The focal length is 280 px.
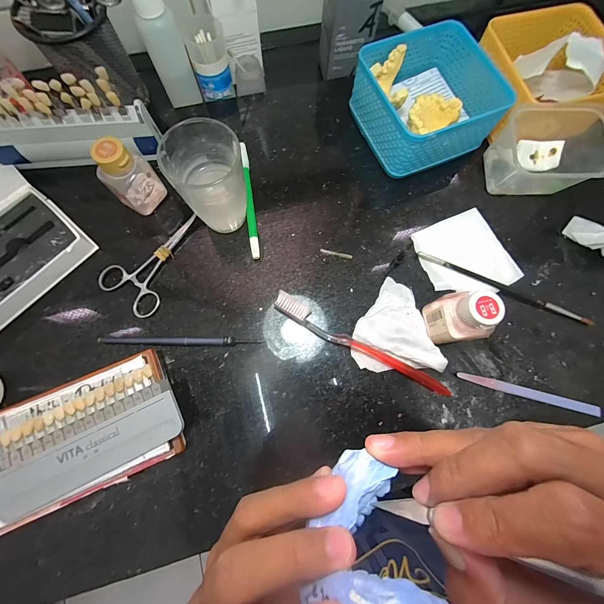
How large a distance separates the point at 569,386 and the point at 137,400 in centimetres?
40.8

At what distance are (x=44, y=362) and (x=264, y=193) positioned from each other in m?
0.28

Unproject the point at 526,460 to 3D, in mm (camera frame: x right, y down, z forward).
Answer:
(79, 56, 100)

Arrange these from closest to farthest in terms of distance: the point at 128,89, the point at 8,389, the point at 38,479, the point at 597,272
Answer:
the point at 38,479 < the point at 8,389 < the point at 597,272 < the point at 128,89

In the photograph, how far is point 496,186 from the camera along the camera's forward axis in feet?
1.07

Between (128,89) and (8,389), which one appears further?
(128,89)

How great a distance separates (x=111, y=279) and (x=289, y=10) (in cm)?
41.0

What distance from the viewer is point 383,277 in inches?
12.02

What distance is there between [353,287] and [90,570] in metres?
0.34

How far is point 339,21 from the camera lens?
314 mm

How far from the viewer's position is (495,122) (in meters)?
0.30

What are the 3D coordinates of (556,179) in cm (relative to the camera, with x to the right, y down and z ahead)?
(28.0, -13.5, 31.1)

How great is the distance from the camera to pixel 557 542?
0.08 meters

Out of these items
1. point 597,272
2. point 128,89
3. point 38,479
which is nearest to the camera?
point 38,479

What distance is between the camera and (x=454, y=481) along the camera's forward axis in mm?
112

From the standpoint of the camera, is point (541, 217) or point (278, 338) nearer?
point (278, 338)

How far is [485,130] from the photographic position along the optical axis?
1.026ft

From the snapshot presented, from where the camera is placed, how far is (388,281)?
302 mm

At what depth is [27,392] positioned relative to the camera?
0.895ft

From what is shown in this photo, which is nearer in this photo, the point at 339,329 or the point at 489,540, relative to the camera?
the point at 489,540

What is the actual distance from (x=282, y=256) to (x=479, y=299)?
18.9 centimetres

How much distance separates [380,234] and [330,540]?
0.912ft

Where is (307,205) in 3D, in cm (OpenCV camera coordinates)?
(0.6, -11.0, 32.4)
